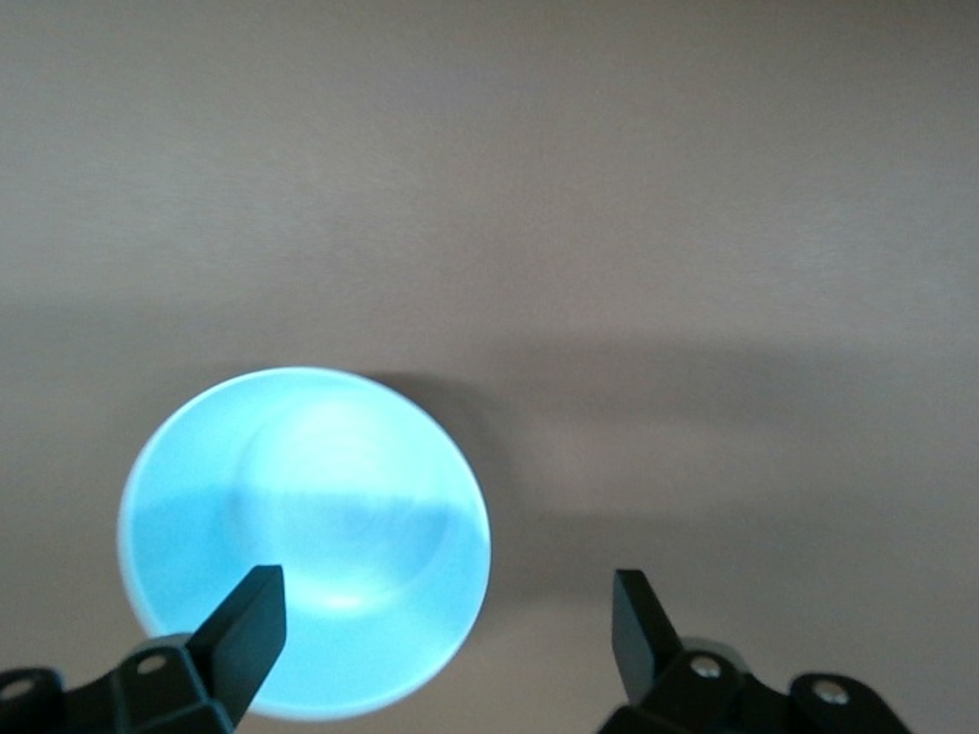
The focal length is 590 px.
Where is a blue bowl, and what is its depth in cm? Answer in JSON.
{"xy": [308, 470], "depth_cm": 22.3}
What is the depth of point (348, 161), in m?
0.215
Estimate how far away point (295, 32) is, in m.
0.209
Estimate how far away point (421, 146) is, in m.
0.215
